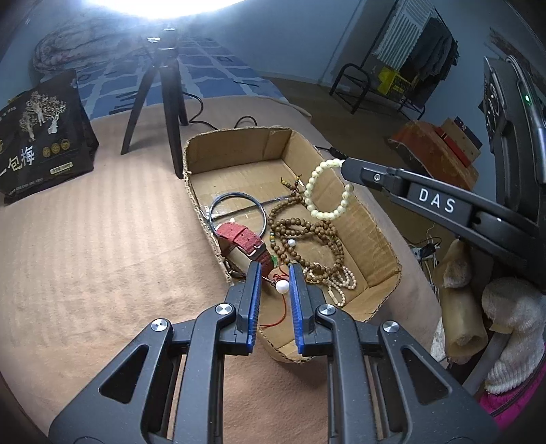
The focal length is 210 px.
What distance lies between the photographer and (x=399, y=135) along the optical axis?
50.65 inches

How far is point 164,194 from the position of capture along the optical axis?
0.248m

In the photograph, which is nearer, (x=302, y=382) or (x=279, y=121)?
(x=302, y=382)

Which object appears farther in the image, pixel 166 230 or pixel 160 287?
pixel 166 230

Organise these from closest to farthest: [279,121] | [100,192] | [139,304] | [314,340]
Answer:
[314,340], [139,304], [100,192], [279,121]

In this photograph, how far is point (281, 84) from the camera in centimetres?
147.1

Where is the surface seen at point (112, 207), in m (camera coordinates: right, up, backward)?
(-0.206, 0.011, -0.211)

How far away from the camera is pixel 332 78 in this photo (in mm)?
1751

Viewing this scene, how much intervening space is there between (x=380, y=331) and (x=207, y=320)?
0.067 m

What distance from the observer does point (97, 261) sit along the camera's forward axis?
0.170 m

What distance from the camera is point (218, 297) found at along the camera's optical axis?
198 mm

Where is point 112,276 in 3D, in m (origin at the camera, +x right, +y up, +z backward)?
(-0.172, -0.065, -0.170)

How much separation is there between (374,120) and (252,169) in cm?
183.8

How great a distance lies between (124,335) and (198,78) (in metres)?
0.641

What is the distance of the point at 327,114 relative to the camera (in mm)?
1346

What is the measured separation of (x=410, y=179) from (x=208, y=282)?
198mm

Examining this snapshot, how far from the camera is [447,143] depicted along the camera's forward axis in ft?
3.898

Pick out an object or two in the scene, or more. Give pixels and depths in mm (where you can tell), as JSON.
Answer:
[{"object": "pearl earring", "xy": [282, 287], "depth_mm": 161}, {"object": "thin ring bangle", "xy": [237, 213]}, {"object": "black printed bag", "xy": [41, 137]}, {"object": "small pale bead strand", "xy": [338, 283]}, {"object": "black tripod", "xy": [167, 102], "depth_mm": 212}, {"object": "clothes rack", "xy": [410, 68], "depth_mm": 1429}]
